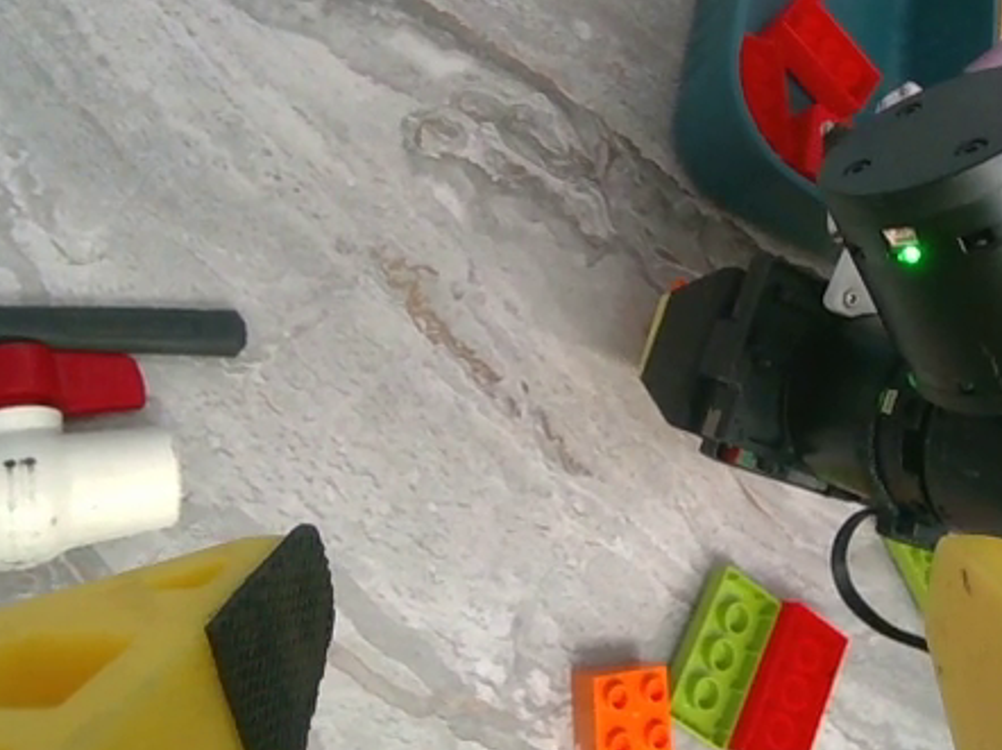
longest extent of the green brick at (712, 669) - 2.5 inches
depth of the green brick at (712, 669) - 13.9 inches
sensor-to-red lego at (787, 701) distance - 14.1 inches
